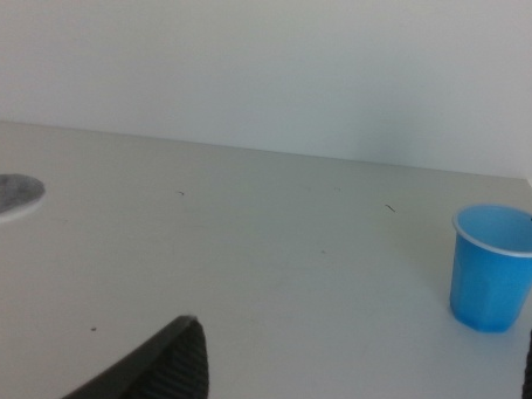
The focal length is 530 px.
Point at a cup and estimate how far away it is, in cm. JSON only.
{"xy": [491, 298], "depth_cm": 36.4}
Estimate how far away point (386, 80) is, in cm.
61.1
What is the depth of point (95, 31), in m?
0.60
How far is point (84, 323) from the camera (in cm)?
35.0
